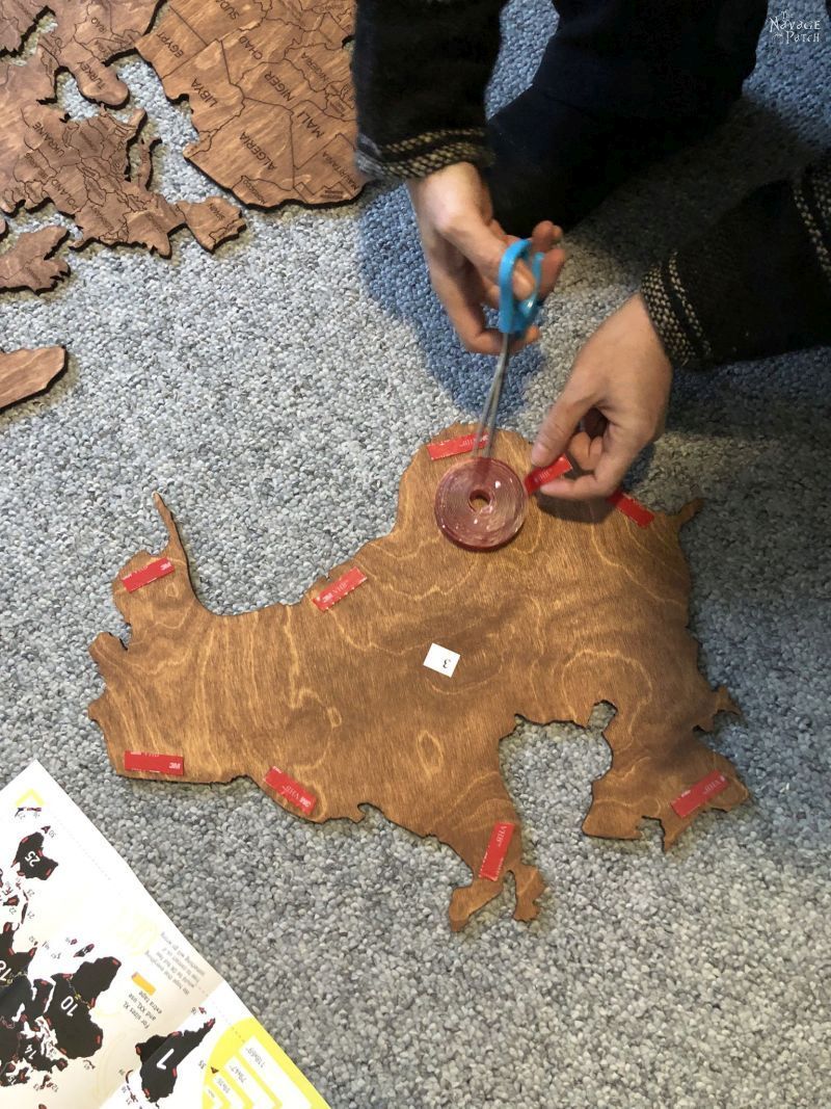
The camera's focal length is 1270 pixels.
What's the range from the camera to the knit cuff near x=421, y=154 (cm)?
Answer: about 85.0 cm
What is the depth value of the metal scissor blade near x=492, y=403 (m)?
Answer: about 0.954 m
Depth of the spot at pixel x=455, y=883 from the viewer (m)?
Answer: about 0.962 m
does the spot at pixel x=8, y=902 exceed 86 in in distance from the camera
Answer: no
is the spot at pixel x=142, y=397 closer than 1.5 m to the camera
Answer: yes
